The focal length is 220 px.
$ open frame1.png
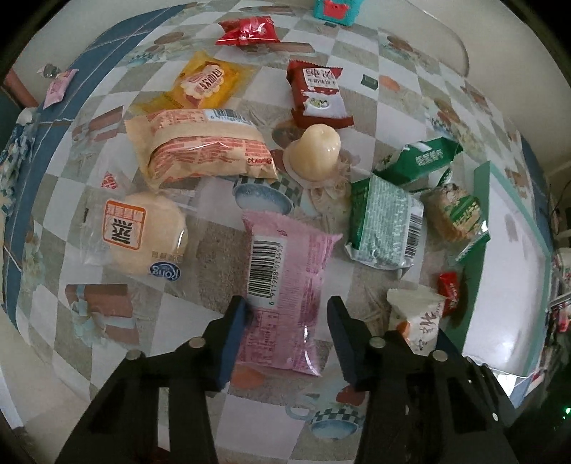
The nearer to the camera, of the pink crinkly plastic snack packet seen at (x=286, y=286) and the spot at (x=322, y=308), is the pink crinkly plastic snack packet seen at (x=286, y=286).
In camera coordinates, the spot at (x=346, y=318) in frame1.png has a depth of 3.6 in.
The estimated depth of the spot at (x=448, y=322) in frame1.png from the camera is 6.3 in.
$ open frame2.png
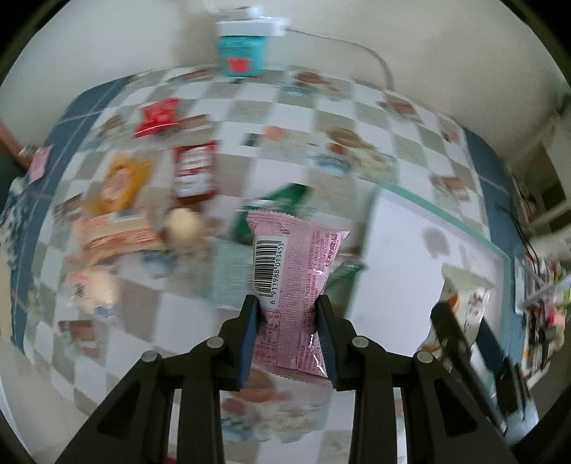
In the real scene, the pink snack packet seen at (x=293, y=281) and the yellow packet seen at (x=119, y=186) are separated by 9.1 in, point to point.
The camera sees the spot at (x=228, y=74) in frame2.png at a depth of 12.3 in.
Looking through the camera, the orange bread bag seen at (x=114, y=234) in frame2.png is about 6.6 in away.
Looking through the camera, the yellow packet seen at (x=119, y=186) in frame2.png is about 7.7 in away.
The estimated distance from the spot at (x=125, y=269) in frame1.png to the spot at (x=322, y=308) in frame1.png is 5.4 in.
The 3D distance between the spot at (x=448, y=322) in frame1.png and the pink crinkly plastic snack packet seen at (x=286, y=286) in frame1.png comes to 6.8 in.
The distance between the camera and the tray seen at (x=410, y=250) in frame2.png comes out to 9.3 in.
